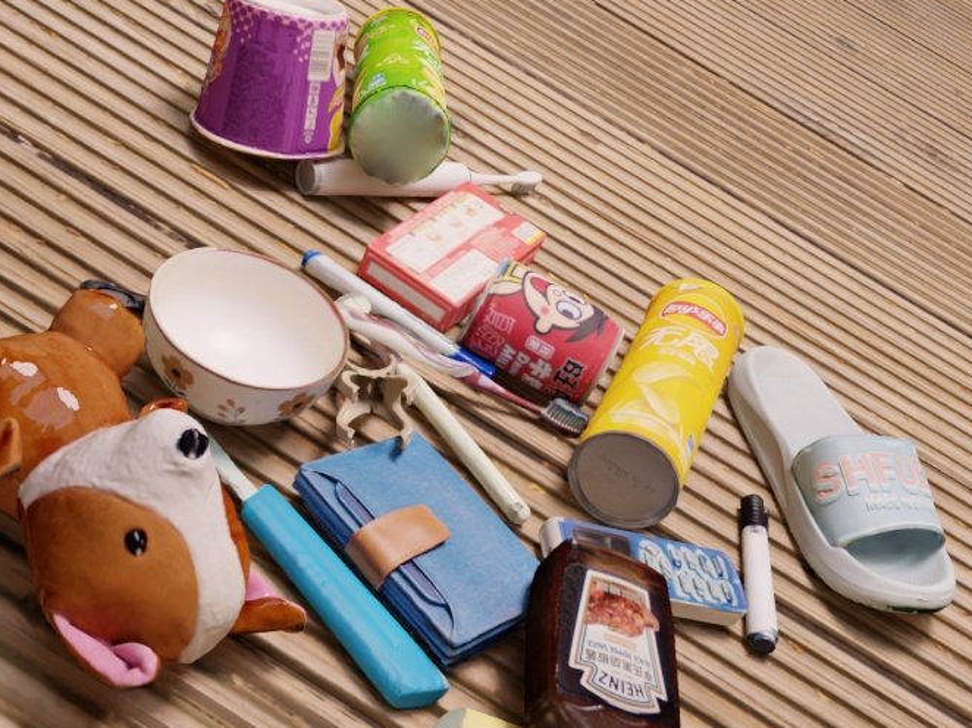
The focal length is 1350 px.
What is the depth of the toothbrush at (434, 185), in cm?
100.8
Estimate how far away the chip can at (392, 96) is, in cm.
100.0
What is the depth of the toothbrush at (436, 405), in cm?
81.9
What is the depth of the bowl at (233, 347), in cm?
74.8
